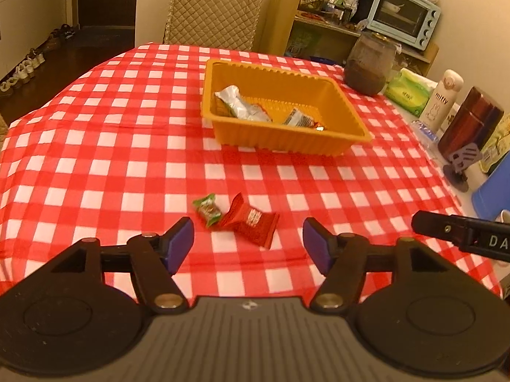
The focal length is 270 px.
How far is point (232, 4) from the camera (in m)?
1.139
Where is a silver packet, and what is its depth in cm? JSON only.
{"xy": [240, 105], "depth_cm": 44.4}
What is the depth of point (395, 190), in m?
0.437
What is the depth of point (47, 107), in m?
0.409
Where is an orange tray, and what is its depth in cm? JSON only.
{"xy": [330, 143], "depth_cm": 43.0}
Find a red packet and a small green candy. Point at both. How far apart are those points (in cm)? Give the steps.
Red packet: at (252, 219), depth ≈ 30.9 cm
Small green candy: at (206, 209), depth ≈ 32.1 cm
Difference across the image ≈ 5.5 cm
Depth difference = 32.1 - 30.9 = 1.2 cm
Straight-line distance = √(difference across the image² + depth difference²) = √(5.5² + 1.2²) = 5.6 cm
